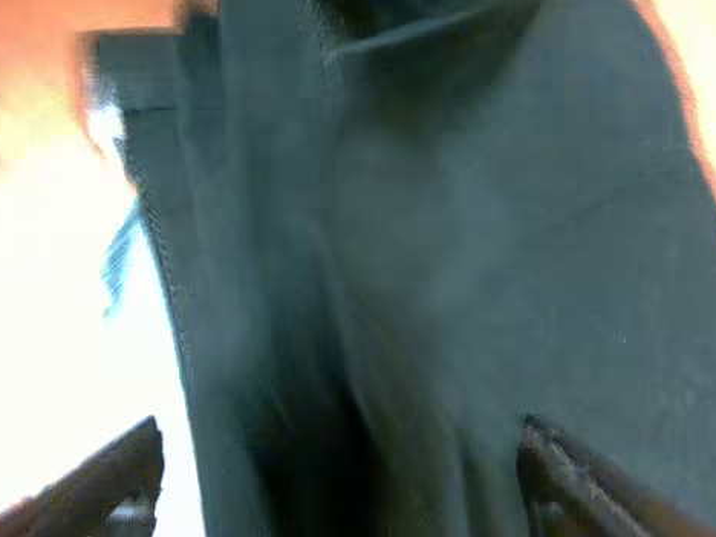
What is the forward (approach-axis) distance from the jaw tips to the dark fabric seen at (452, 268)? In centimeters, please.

16.6

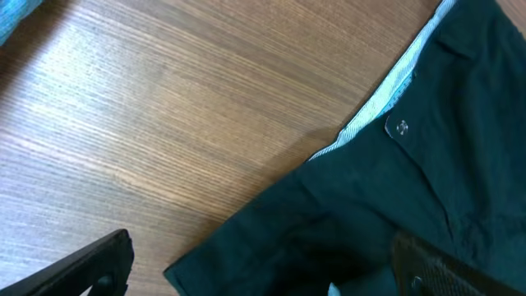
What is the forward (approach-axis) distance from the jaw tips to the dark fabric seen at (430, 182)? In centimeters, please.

17.7

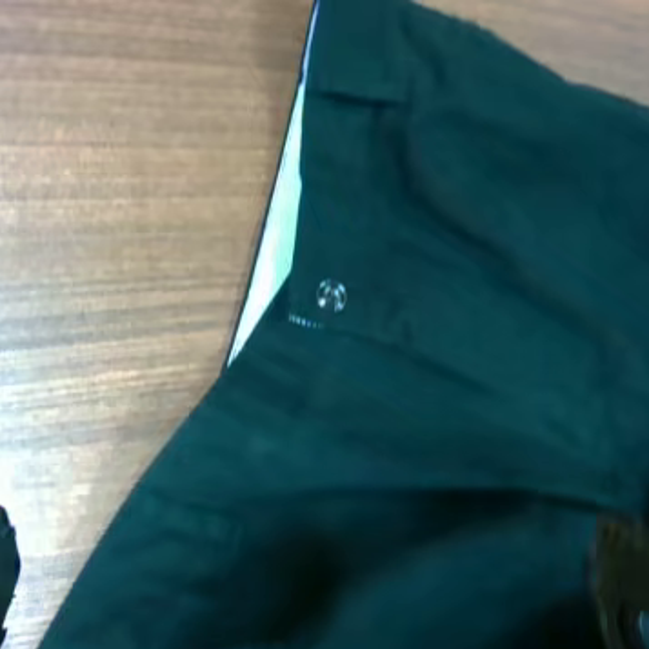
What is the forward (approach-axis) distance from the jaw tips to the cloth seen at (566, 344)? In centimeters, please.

20.4

